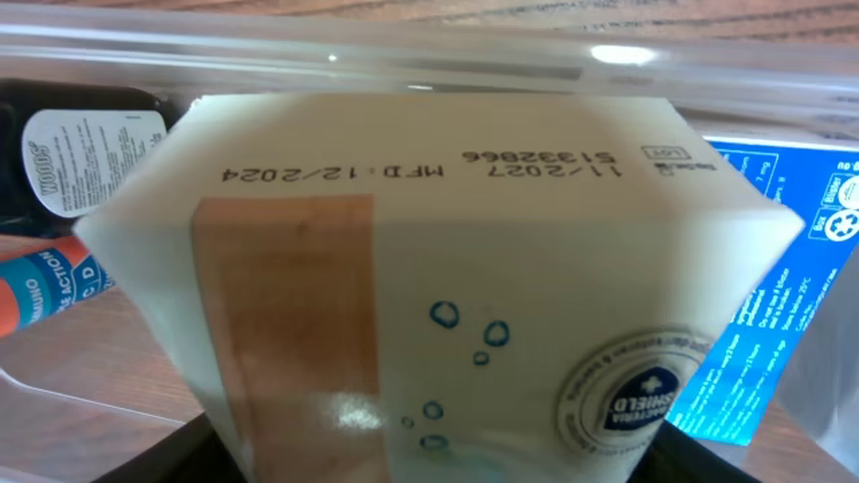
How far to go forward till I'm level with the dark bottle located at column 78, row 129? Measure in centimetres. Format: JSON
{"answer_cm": 8.3}
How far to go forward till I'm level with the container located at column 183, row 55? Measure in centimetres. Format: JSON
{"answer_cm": 13.2}
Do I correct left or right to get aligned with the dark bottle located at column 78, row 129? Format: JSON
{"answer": "left"}
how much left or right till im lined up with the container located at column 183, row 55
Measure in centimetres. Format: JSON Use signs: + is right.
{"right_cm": -10.7}
